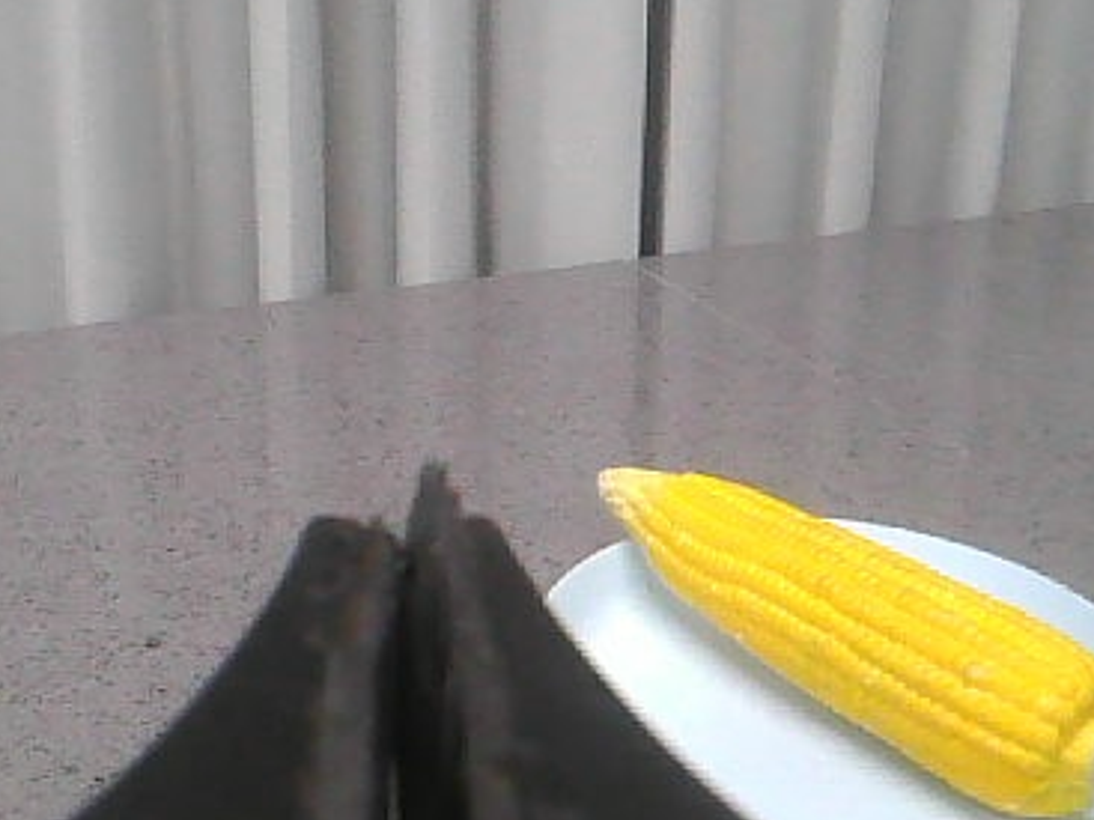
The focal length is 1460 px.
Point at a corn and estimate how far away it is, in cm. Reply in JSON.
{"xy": [985, 696], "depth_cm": 38.1}
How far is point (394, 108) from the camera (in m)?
0.84
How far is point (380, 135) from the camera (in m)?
0.84
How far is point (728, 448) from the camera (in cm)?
62.7
